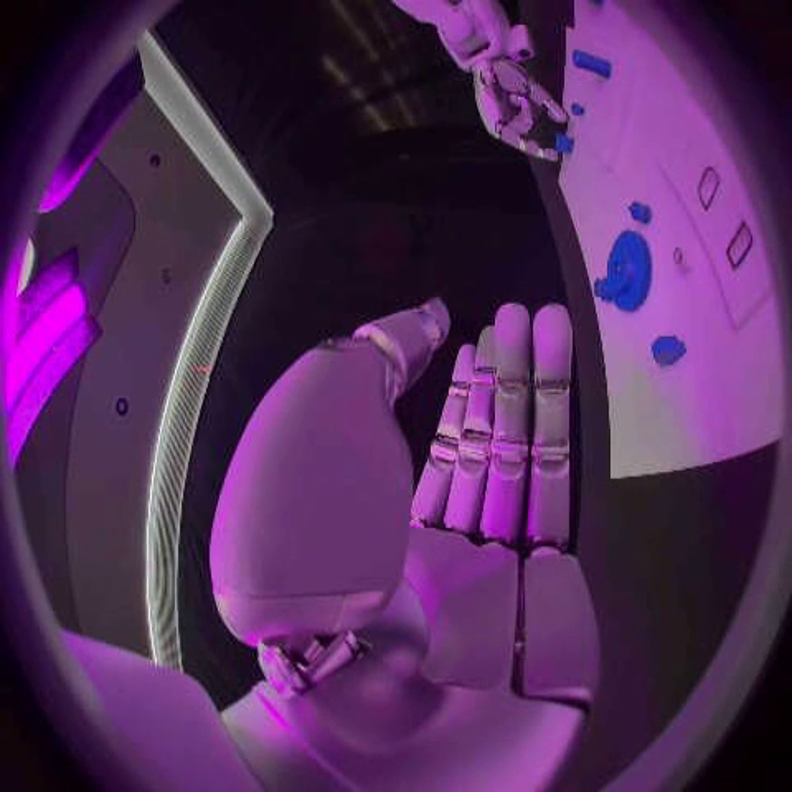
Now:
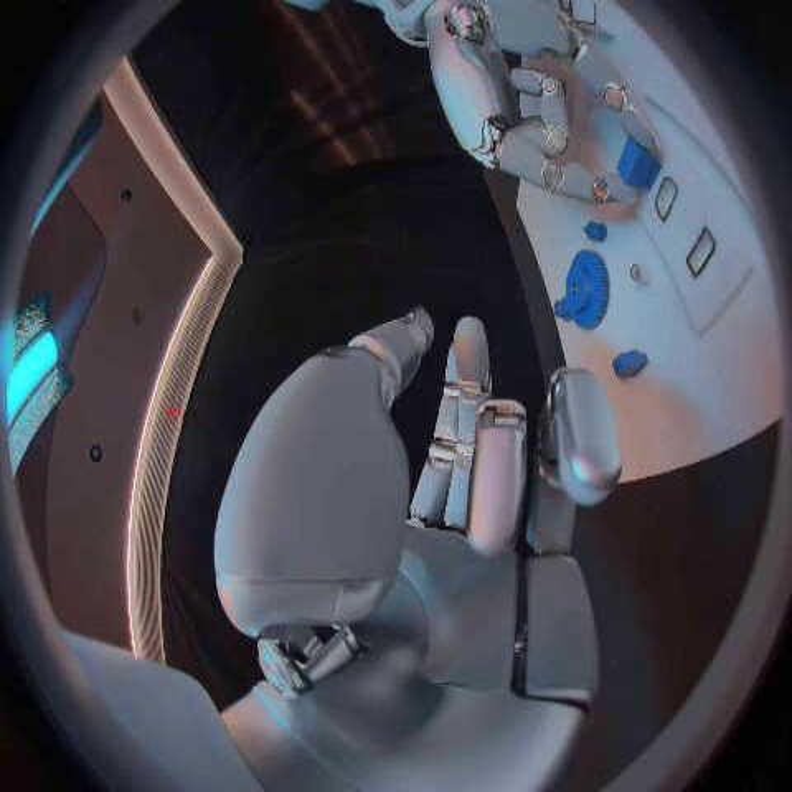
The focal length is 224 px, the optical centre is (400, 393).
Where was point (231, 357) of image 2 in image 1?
[260, 319]
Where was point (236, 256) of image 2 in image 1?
[266, 220]
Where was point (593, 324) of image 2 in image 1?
[633, 306]
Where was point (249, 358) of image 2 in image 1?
[278, 321]
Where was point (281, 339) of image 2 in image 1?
[310, 302]
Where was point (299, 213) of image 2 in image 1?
[330, 179]
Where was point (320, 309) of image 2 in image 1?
[351, 274]
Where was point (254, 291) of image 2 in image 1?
[284, 255]
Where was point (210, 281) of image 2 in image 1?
[239, 244]
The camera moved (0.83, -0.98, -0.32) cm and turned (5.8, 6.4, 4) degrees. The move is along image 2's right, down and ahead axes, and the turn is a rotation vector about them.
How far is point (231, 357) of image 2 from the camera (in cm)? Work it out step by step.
In image 1: (260, 319)
Lens distortion: too large to triangulate
Estimated depth ≈ 105.5 cm
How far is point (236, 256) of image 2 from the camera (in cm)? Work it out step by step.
In image 1: (266, 220)
Lens distortion: too large to triangulate
Estimated depth ≈ 150.0 cm
